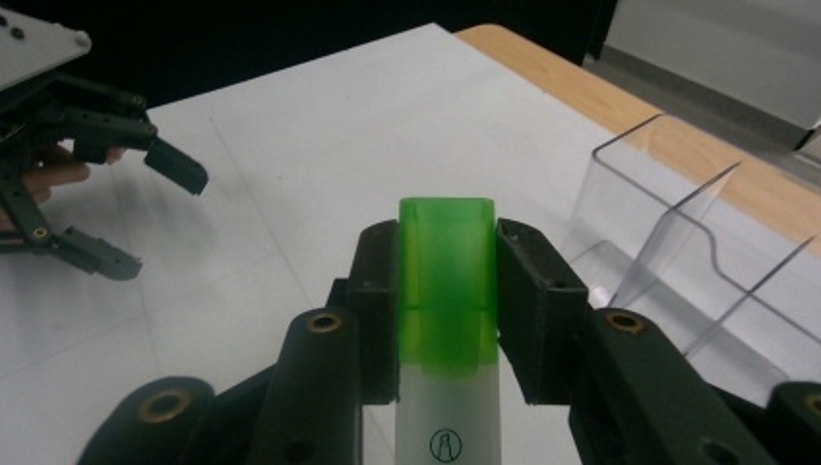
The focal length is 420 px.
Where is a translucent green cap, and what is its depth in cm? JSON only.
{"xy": [446, 225], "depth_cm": 9.2}
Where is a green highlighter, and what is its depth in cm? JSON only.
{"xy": [448, 349], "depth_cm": 8.4}
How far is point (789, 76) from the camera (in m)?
1.307
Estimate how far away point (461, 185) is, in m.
0.333
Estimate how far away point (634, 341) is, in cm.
6.4
